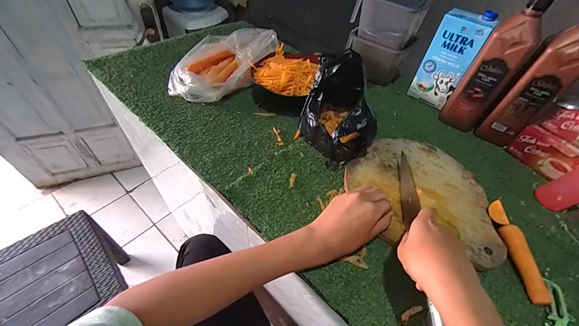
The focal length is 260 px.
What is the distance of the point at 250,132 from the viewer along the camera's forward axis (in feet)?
1.765

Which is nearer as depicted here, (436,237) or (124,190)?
(436,237)

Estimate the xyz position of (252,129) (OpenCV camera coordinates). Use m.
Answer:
(-0.080, -0.072, 0.544)

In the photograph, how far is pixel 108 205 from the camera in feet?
4.944

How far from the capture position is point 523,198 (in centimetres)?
47.3

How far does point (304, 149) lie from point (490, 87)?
0.392 metres

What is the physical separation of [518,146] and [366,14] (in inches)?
17.82

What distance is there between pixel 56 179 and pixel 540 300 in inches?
81.21

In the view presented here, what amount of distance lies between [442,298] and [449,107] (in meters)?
0.488

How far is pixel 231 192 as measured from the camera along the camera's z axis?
0.425 m

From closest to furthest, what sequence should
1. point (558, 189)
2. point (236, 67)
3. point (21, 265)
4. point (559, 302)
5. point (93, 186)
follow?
point (559, 302)
point (558, 189)
point (236, 67)
point (21, 265)
point (93, 186)

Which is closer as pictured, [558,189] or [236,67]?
[558,189]

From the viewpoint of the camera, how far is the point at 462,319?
217 mm

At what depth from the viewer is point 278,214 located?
0.408 meters

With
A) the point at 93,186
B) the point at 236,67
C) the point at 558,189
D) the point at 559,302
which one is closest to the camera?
the point at 559,302

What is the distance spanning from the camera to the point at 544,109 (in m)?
0.488

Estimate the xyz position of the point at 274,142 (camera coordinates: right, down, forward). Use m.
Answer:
(-0.031, -0.042, 0.523)

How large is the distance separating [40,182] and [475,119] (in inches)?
82.40

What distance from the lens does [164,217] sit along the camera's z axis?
1.471m

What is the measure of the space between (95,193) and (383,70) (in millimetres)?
1710

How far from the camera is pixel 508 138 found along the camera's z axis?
54.7cm

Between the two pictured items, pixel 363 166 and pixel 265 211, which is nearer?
pixel 265 211

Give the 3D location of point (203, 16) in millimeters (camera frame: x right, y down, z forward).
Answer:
(-480, -820, 1429)
